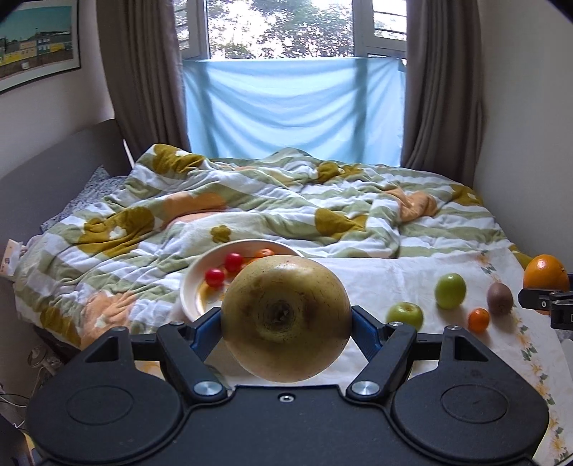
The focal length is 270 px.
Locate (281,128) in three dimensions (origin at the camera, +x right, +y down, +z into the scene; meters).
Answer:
(-0.027, -0.701, 1.423)

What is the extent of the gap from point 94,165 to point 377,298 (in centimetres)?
144.8

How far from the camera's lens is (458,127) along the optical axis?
1108mm

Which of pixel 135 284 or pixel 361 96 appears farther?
pixel 361 96

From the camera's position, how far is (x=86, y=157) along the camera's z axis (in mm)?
1027

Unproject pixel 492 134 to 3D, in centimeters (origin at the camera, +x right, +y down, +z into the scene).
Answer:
(100.6, -56.5, 92.0)

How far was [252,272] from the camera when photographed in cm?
12.6

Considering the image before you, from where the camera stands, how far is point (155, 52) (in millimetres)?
978

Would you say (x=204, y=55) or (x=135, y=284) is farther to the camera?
(x=204, y=55)

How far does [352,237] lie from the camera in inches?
28.21

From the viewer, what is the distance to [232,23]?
1066 mm

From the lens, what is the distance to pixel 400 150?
1.431 metres

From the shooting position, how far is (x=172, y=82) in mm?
1105

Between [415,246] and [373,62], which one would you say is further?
[373,62]

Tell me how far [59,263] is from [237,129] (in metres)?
1.197

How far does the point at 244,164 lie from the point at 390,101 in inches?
35.31

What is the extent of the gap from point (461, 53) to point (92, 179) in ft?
6.468

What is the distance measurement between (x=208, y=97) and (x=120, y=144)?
600mm

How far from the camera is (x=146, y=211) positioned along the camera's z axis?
2.852ft

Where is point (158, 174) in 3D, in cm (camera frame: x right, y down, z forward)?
(-54.2, -32.2, 100.5)

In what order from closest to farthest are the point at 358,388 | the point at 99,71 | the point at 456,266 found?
the point at 358,388 → the point at 456,266 → the point at 99,71

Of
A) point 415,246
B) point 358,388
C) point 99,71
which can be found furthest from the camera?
point 99,71

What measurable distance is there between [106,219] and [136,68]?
900 millimetres
